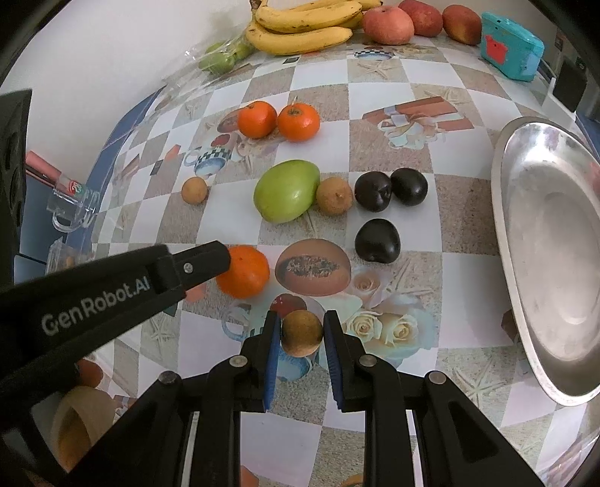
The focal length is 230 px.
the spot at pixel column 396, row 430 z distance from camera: 0.043 metres.
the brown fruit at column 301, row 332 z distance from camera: 0.113 metres.
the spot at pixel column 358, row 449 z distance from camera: 0.103 metres.
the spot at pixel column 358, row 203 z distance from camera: 0.152 metres.
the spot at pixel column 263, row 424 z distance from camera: 0.129 metres.
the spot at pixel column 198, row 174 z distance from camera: 0.230 metres.
